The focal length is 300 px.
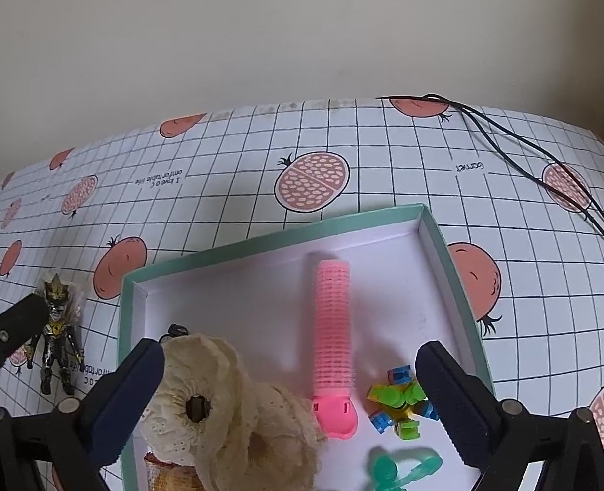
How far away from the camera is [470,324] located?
0.498ft

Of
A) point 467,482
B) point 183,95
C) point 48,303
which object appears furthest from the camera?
point 183,95

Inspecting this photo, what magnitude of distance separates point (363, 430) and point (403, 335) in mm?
65

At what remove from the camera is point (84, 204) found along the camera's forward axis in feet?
1.044

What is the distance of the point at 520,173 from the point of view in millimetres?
225

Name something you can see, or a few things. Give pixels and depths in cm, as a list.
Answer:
- teal-rimmed box (454,280): 16.7 cm
- pink hair roller (333,339): 16.3 cm

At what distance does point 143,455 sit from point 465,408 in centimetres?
20.6

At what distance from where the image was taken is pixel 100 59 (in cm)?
31.4

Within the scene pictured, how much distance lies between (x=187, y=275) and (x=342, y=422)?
0.152 m

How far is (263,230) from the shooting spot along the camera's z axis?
0.243 meters

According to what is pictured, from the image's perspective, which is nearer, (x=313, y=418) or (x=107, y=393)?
(x=107, y=393)

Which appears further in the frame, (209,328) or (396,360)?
(209,328)

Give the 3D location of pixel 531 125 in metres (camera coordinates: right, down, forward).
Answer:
(0.260, -0.135, 0.250)

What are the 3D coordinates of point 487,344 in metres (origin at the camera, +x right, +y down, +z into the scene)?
(0.124, 0.064, 0.167)

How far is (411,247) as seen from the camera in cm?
20.8

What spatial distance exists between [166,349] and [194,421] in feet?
0.142

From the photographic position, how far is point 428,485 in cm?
12.8

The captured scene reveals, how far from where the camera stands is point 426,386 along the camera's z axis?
0.305ft
